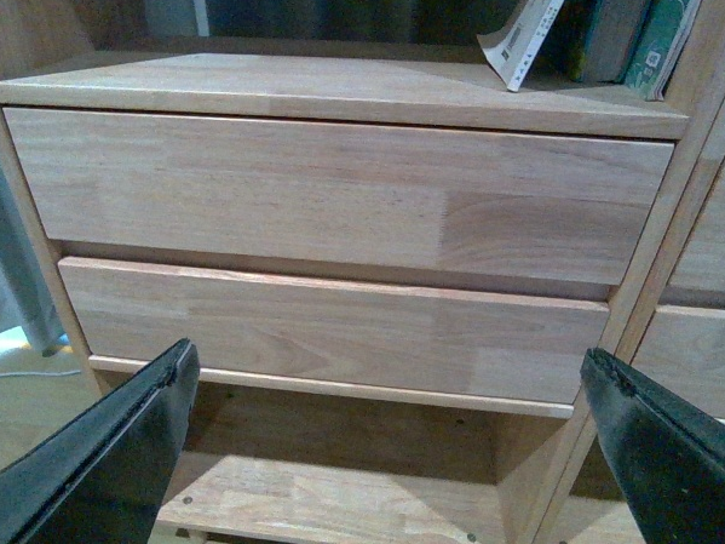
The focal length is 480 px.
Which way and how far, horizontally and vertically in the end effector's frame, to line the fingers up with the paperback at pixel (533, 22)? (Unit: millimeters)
In the gripper frame, pointing the fingers straight at the paperback at pixel (533, 22) calls for a shift of 143 mm right and 41 mm up.
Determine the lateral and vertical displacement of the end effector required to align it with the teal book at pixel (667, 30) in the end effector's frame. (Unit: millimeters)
The sideways and vertical offset from the gripper's axis to the teal book at pixel (667, 30) is 240 mm right and 37 mm up.
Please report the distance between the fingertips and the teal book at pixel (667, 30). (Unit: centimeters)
40.9 cm.
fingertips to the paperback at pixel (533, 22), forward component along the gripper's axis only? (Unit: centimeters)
About 35.5 cm.
